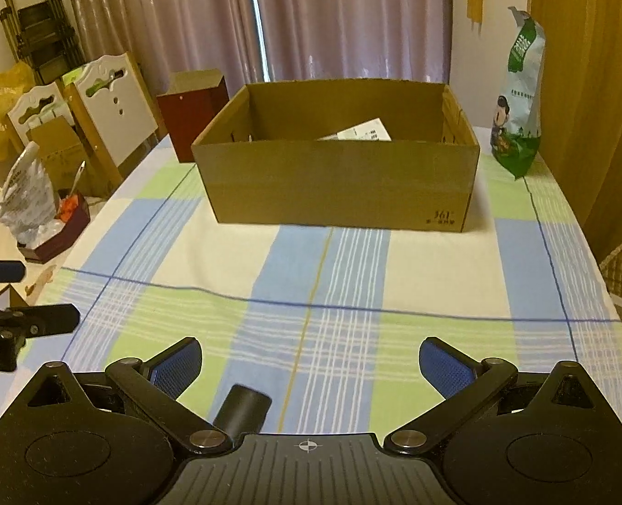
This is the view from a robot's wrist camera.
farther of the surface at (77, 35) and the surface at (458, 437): The surface at (77, 35).
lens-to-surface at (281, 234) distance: 447 mm.
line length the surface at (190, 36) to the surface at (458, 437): 1729 mm.
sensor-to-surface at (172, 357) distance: 101 mm.
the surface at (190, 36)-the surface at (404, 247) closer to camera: The surface at (404, 247).
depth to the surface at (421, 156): 348 mm.
